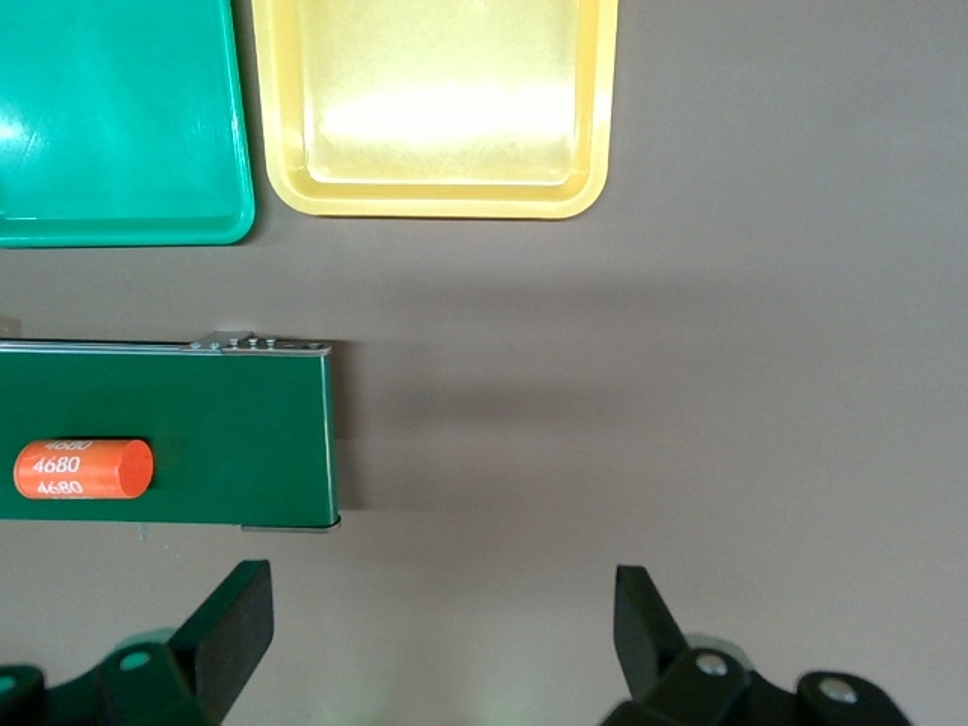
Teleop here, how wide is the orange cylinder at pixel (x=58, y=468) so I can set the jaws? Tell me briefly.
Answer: The width of the orange cylinder at pixel (x=58, y=468) is 4.4 cm.
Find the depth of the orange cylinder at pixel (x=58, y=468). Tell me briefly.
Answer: From the lens, the orange cylinder at pixel (x=58, y=468) is about 43.7 cm away.
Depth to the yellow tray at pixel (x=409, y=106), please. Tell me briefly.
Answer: From the lens, the yellow tray at pixel (x=409, y=106) is about 46.3 cm away.
